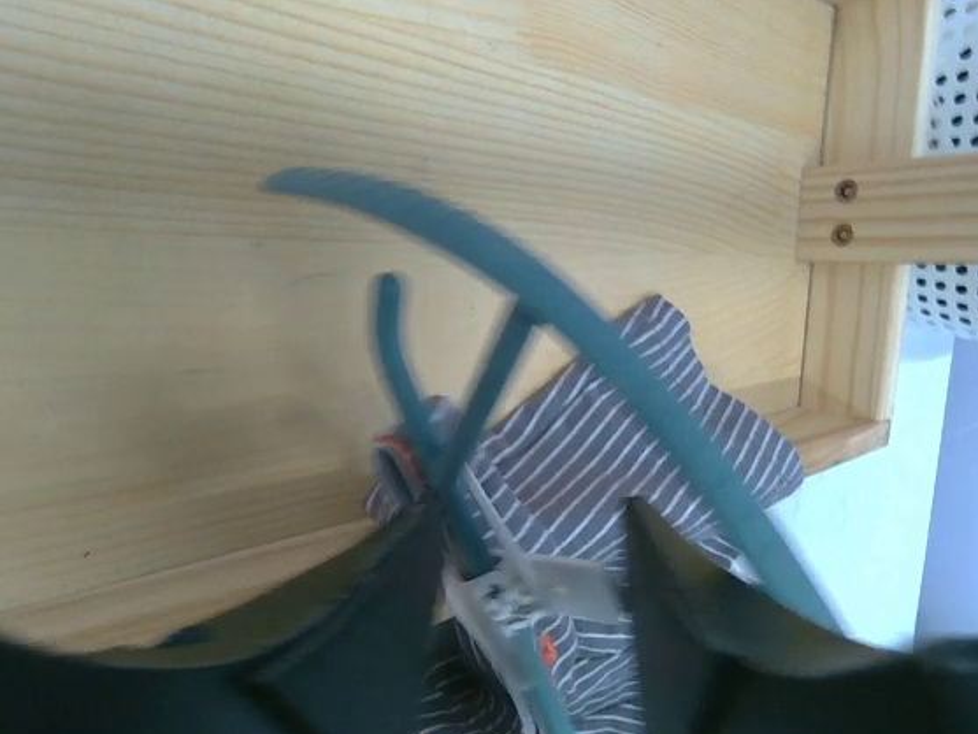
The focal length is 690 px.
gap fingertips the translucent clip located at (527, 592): 1.8 cm.
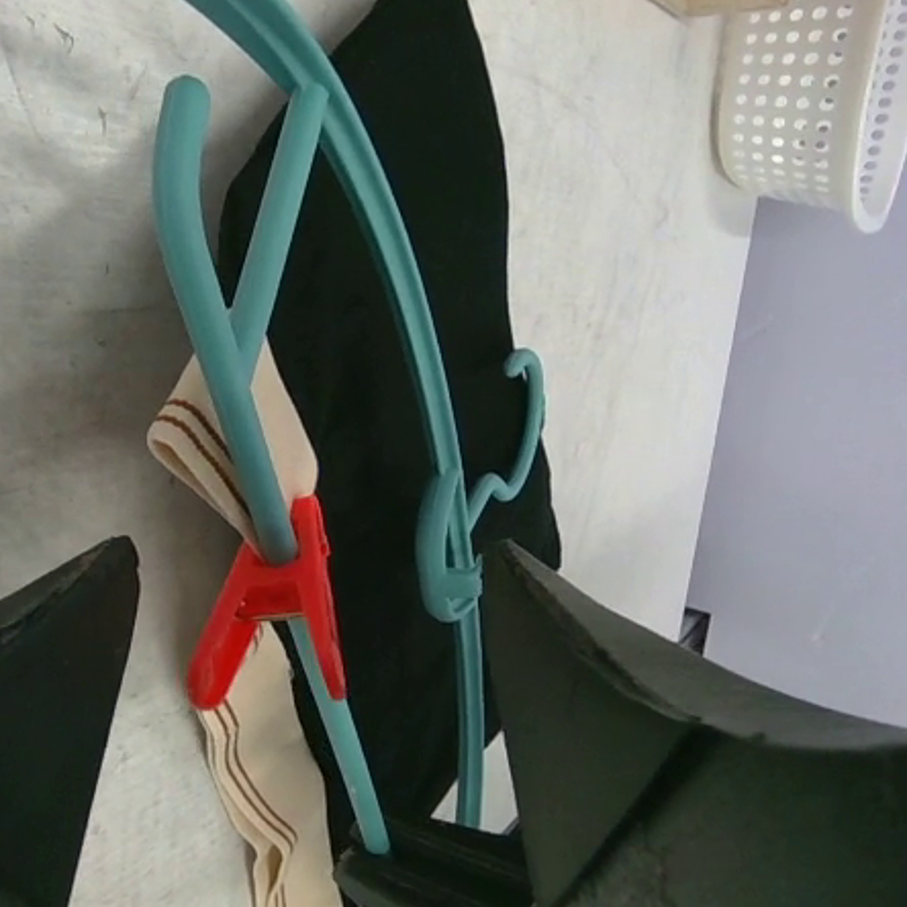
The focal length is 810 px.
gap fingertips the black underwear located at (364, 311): 12.4 cm.
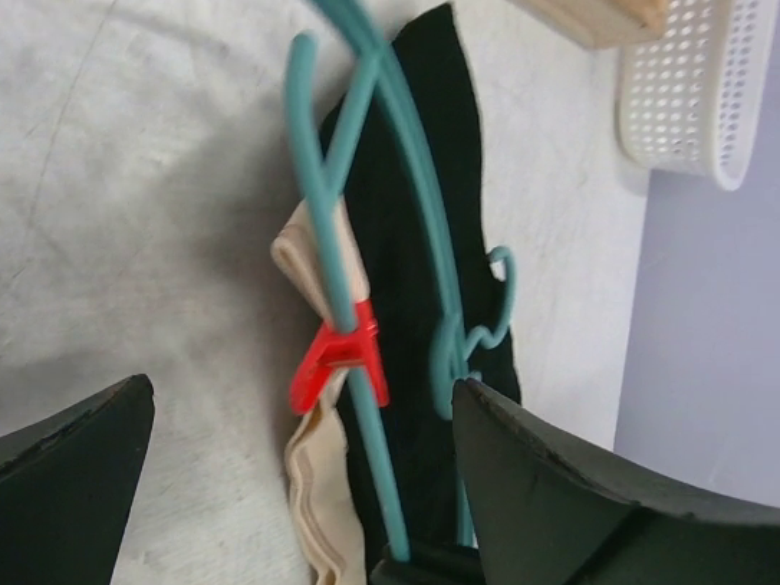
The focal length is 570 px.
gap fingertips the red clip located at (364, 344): 3.1 cm.
